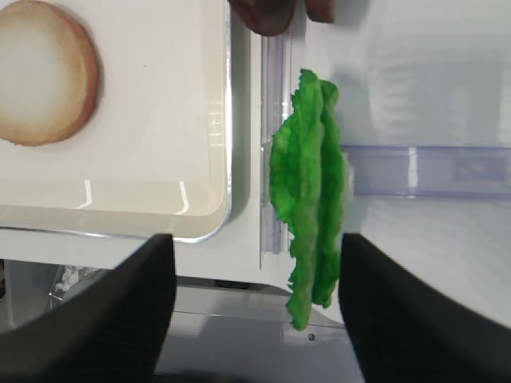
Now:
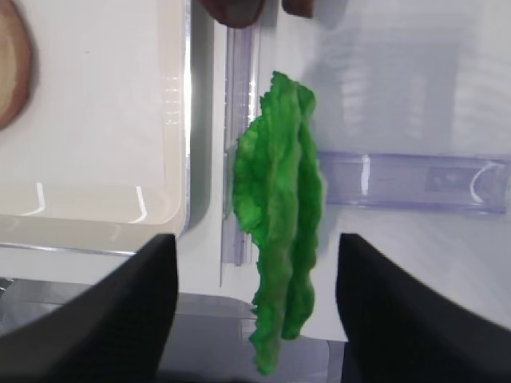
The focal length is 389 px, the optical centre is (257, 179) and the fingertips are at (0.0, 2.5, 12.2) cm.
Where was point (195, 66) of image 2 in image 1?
[234, 74]
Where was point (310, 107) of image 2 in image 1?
[334, 97]
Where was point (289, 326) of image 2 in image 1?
[319, 290]
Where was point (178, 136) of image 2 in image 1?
[221, 134]
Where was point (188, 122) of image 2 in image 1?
[229, 121]
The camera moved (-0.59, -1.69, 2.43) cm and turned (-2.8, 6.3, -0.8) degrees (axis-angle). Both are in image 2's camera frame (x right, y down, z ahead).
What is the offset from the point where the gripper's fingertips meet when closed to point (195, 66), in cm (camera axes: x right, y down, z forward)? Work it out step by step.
In image 1: (234, 74)
Lens distortion: small
Corrected for the turn = (234, 74) rotated by (2.8, -6.3, 0.8) degrees = (192, 51)
Parallax in y = 51 - 66 = -15 px
Pixels from centre = 51 - 179 = -128 px
Depth = (focal length * move down - pixels from centre * move ahead) / parallax = (389 * (-1.69) - (-128) * 2.43) / (-15) = (-657.41 - (-311.04)) / (-15) = -346.37 / (-15) = 23.1 cm
Right of the camera = (x - centre x) * depth / focal length = (195 - 257) * 23.1 / 389 = -3.7 cm
Down from the camera = (y - centre y) * depth / focal length = (66 - 179) * 23.1 / 389 = -6.7 cm
From the fingertips = (right, down, depth) - fingertips = (-3.7, -6.7, 23.1) - (0.0, 2.5, 12.2) = (-3.7, -9.2, 10.9) cm
Is that point where the fingertips would close? no
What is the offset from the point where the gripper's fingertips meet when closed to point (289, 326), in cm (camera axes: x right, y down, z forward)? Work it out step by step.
In image 1: (319, 290)
Lens distortion: small
Corrected for the turn = (319, 290) rotated by (2.8, -6.3, 0.8) degrees = (274, 269)
Parallax in y = 269 - 326 = -57 px
Pixels from centre = 269 - 179 = 90 px
Depth = (focal length * move down - pixels from centre * move ahead) / parallax = (389 * (-1.69) - 90 * 2.43) / (-57) = (-657.41 - 218.7) / (-57) = -876.11 / (-57) = 15.4 cm
Right of the camera = (x - centre x) * depth / focal length = (289 - 257) * 15.4 / 389 = 1.3 cm
Down from the camera = (y - centre y) * depth / focal length = (326 - 179) * 15.4 / 389 = 5.8 cm
From the fingertips = (right, down, depth) - fingertips = (1.3, 5.8, 15.4) - (0.0, 2.5, 12.2) = (1.3, 3.3, 3.2) cm
Is that point where the fingertips would close? no
